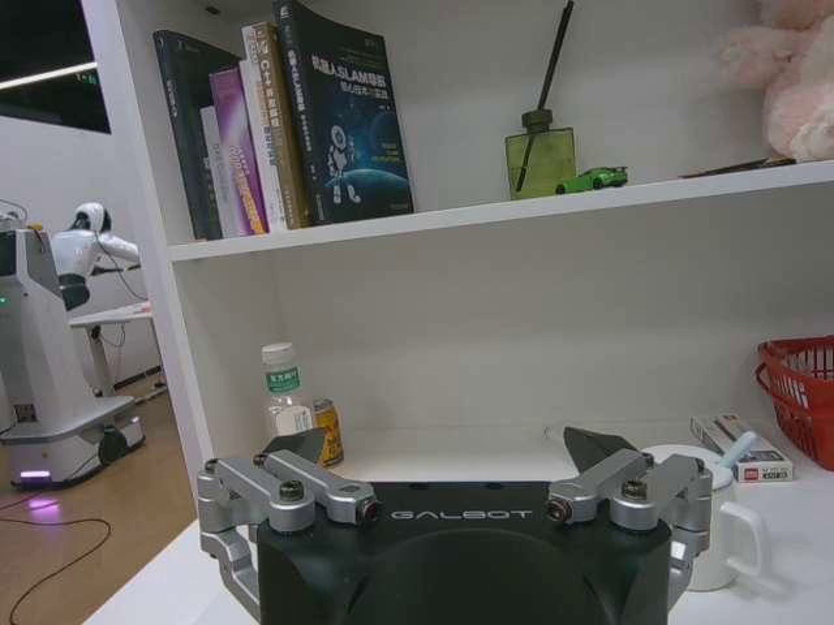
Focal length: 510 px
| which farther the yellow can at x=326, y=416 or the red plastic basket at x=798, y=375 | the yellow can |
